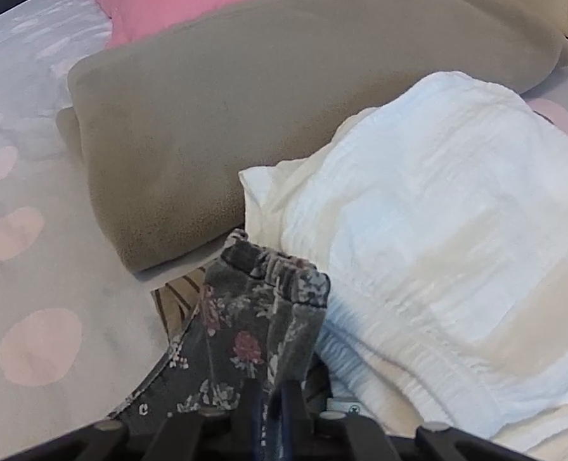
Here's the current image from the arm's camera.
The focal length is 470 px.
Q: Which one's nearer, the spot at x=0, y=385 or the spot at x=28, y=131?
A: the spot at x=0, y=385
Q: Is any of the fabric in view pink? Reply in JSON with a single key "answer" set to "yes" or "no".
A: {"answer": "yes"}
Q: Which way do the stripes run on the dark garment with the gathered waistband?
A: It has a floral print, not stripes.
Q: Which is nearest the camera out of the folded khaki blanket at x=282, y=92 and the spot at x=468, y=16?
A: the folded khaki blanket at x=282, y=92
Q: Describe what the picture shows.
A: A folded brownish-grey blanket, a crumpled white garment and a dark flowered garment with a gathered waistband lie on a pale spotted sheet, with part of a dark gripper at the bottom edge.
Q: Now find how far the spot at x=122, y=199 is from the folded khaki blanket at x=282, y=92.
A: about 14.8 cm
